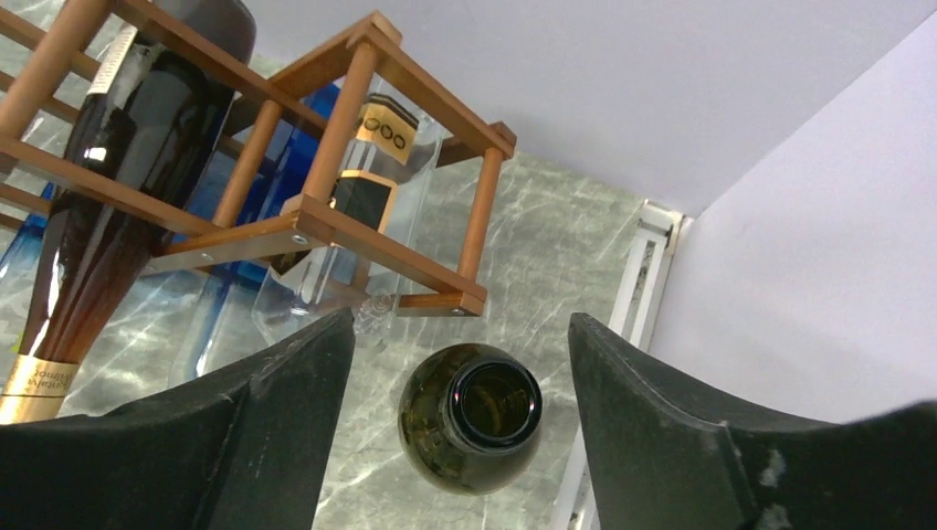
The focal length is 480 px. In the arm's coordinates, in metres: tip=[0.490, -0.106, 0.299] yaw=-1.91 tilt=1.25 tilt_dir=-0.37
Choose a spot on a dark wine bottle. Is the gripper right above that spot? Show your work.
Dark wine bottle: pixel (470, 413)
Spot straight below the gripper: (451, 367)
Gap right in the picture ≈ 0.009 m
Gap up in the picture ≈ -0.021 m
Picture right, in the arm's axes = (cos(yaw), sin(yaw)) = (cos(-1.91), sin(-1.91)) = (-0.333, -0.943)
Picture up, in the arm's axes = (-sin(yaw), cos(yaw)) = (0.943, -0.333)
Move = gap right × picture right + gap up × picture up = 0.009 × (-0.333, -0.943) + (-0.021) × (0.943, -0.333) = (-0.023, -0.001) m
New position = tip + move = (0.490, -0.106) + (-0.023, -0.001) = (0.467, -0.107) m
Length of the move = √((-0.023)² + (-0.001)²) = 0.023 m
Lined up (within 0.02 m)? 0.023 ≥ 0.02, so no
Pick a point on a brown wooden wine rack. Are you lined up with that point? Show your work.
Brown wooden wine rack: pixel (359, 54)
Spot straight below the gripper: (451, 367)
Gap right in the picture ≈ -0.051 m
Gap up in the picture ≈ 0.158 m
Picture right, in the arm's axes = (cos(yaw), sin(yaw)) = (cos(-1.91), sin(-1.91)) = (-0.333, -0.943)
Picture up, in the arm's axes = (-sin(yaw), cos(yaw)) = (0.943, -0.333)
Move = gap right × picture right + gap up × picture up = -0.051 × (-0.333, -0.943) + 0.158 × (0.943, -0.333) = (0.166, -0.005) m
New position = tip + move = (0.490, -0.106) + (0.166, -0.005) = (0.656, -0.111) m
Length of the move = √(0.166² + (-0.005)²) = 0.166 m
Lined up (within 0.02 m)? 0.166 ≥ 0.02, so no
